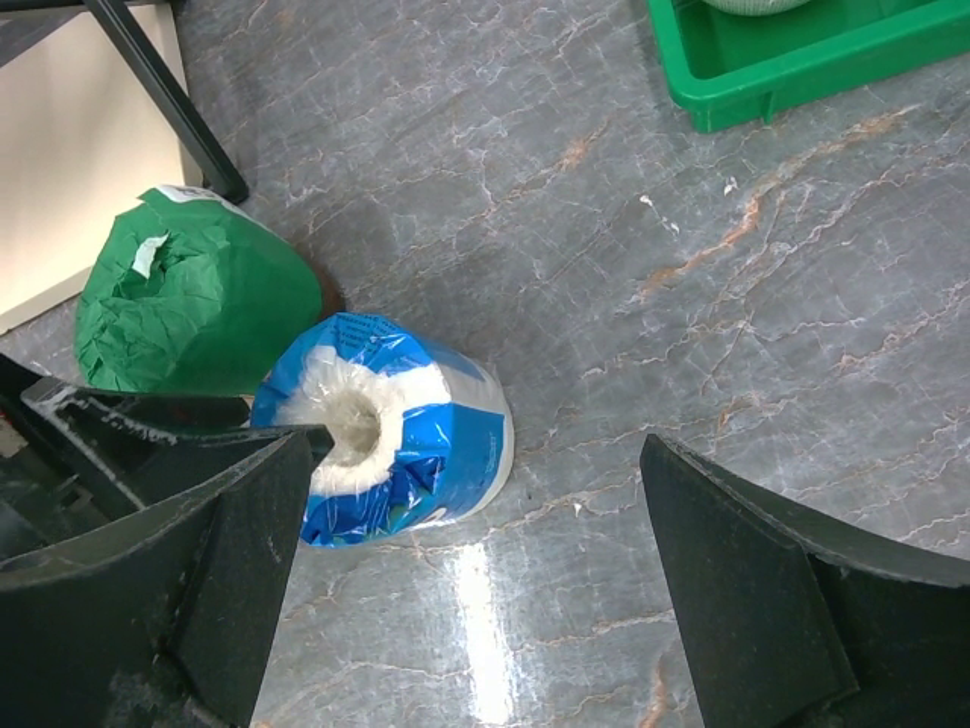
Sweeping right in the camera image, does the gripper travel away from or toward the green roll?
Away from
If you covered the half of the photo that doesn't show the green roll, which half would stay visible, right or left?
Left
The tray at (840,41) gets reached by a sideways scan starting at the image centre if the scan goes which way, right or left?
Right
